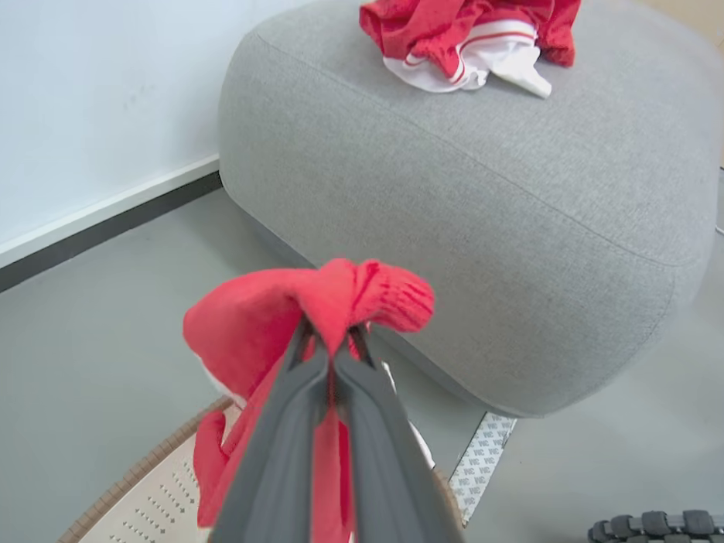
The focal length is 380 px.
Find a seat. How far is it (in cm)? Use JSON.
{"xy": [483, 217], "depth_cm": 33.3}
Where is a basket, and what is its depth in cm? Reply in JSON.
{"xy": [158, 496], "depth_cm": 29.6}
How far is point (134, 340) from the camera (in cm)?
54.3
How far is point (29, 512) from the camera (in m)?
0.392
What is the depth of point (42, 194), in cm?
51.5
